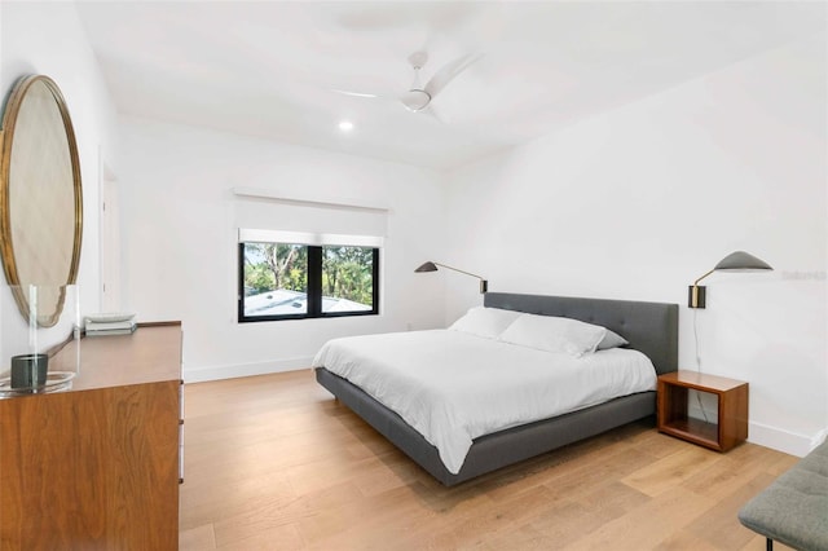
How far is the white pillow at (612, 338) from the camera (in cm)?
316.3
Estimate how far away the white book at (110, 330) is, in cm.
227.1
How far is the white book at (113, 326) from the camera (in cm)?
225.2
